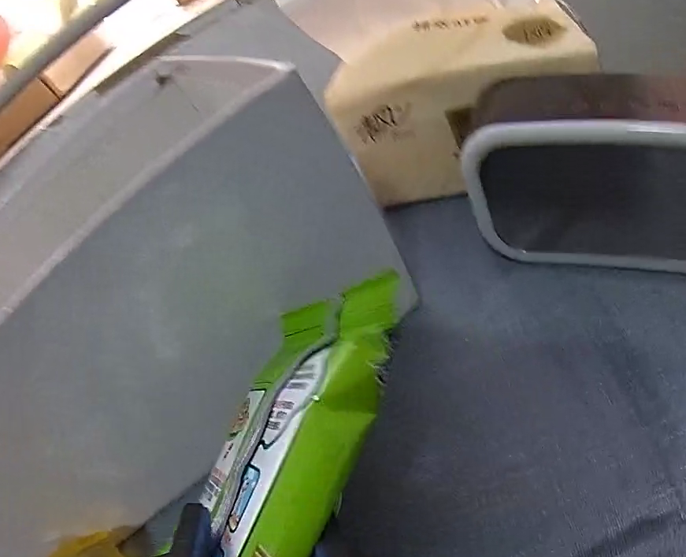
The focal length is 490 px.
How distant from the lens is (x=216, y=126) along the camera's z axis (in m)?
0.138

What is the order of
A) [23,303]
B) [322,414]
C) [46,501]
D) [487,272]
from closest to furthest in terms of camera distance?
[322,414] < [23,303] < [46,501] < [487,272]

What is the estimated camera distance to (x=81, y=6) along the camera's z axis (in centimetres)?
30.1

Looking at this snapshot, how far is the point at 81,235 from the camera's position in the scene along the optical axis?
5.14 inches

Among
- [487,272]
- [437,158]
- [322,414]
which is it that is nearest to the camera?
[322,414]

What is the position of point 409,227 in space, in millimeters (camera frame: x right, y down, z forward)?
(35, -28, 257)

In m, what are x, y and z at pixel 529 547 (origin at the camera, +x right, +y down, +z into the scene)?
(0.064, 0.080, 0.130)

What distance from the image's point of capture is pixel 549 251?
0.199 metres

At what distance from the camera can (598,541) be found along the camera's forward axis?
0.122 meters

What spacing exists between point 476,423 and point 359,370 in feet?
0.271

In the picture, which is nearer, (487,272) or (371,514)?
(371,514)

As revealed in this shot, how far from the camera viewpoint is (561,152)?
16.2 cm

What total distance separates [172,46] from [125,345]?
30.5 cm

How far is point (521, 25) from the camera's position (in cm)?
19.9

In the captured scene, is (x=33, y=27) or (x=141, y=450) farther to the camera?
(x=33, y=27)

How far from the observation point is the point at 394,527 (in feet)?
0.501

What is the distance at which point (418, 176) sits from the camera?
252 millimetres

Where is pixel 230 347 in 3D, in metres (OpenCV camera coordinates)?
(-0.042, 0.025, 0.175)

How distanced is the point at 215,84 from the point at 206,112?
7.2cm

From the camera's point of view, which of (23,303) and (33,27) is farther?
(33,27)

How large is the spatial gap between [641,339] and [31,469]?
243 millimetres

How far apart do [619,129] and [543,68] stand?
0.056 metres

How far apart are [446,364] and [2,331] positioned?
0.164 meters
